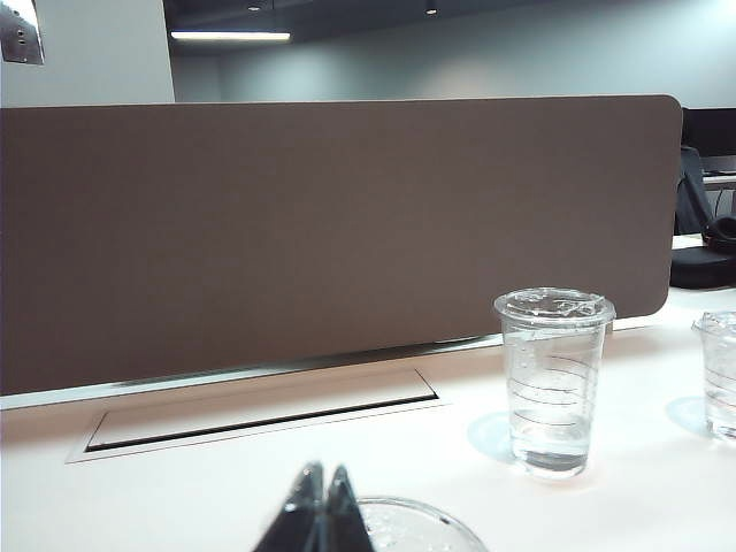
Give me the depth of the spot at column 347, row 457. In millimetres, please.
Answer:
Maybe 506 mm.
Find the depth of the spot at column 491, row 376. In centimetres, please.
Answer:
About 67.9 cm.
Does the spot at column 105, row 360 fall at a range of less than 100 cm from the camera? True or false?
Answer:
True.
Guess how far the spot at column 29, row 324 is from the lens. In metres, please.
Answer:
Maybe 0.616 m.
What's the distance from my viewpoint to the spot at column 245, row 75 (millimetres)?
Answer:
Around 4943 mm.
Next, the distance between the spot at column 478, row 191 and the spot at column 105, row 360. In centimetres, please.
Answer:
approx 52.5 cm
